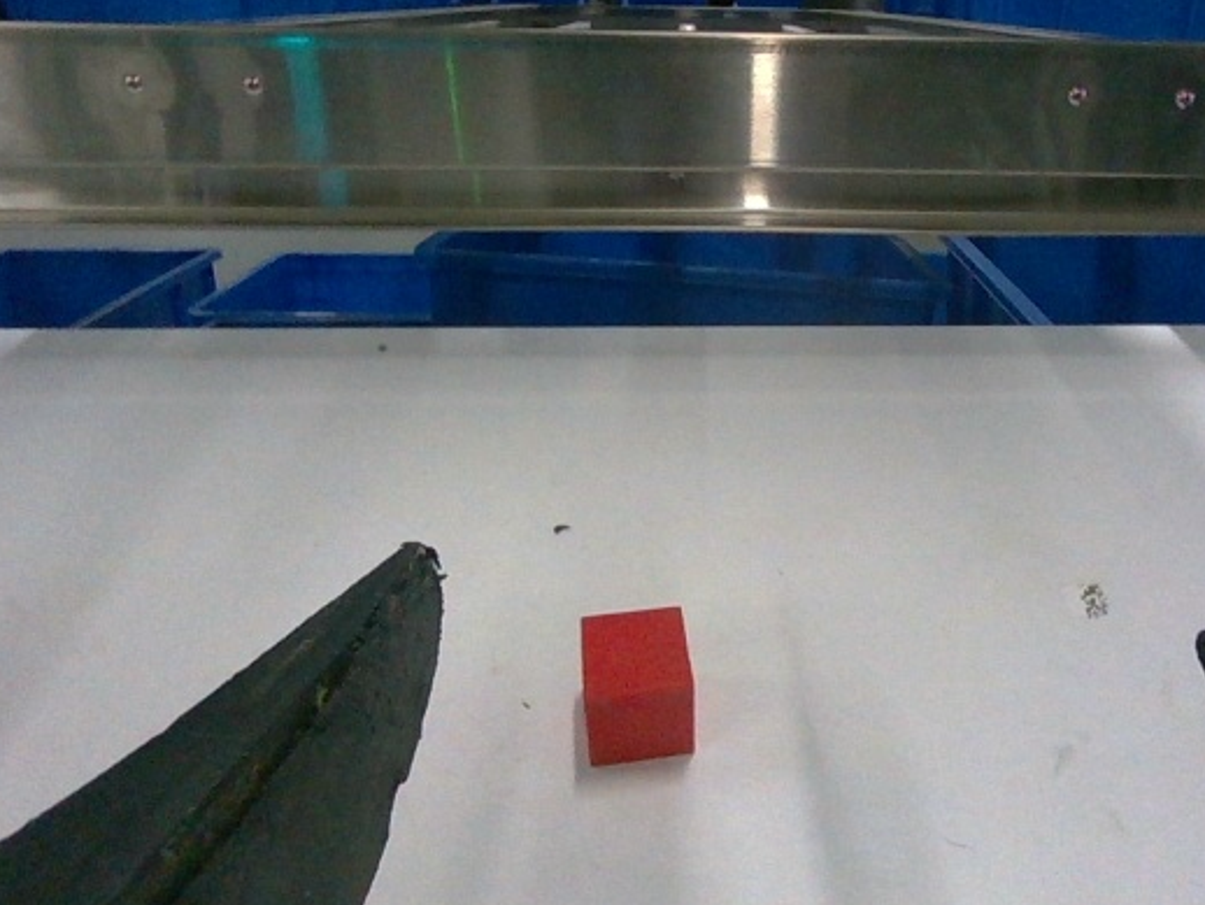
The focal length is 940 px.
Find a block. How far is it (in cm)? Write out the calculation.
Pixel: (636, 680)
Edges: (630, 613), (645, 759)
Apparent span = sqrt((645 - 630)^2 + (759 - 613)^2) = 147 px
Actual span ≈ 4.6 cm
Distance = focal length * actual span / apparent span = 940 * 4.6 / 147 = 29.4 cm
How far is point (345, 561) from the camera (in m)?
0.39
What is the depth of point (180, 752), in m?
0.07
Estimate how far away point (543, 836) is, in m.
0.28
